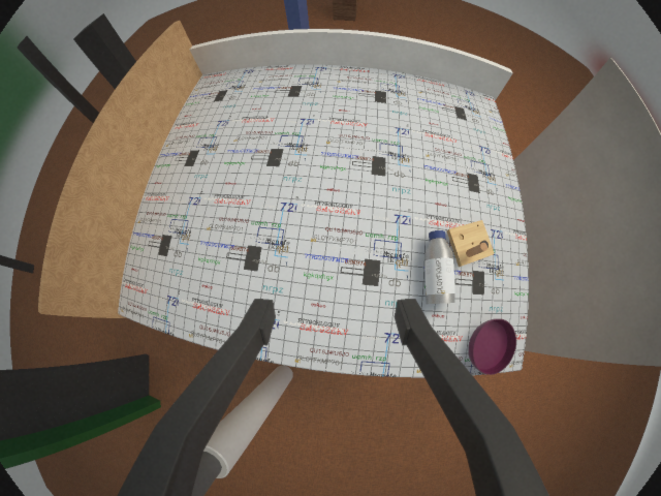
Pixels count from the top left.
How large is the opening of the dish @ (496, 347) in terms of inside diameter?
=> ~3.9 in
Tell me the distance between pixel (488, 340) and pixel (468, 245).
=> ~7.2 in
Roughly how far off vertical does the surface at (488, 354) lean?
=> ~90 degrees
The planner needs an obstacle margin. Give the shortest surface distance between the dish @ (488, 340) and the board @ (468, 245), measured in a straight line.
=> ~4.4 in
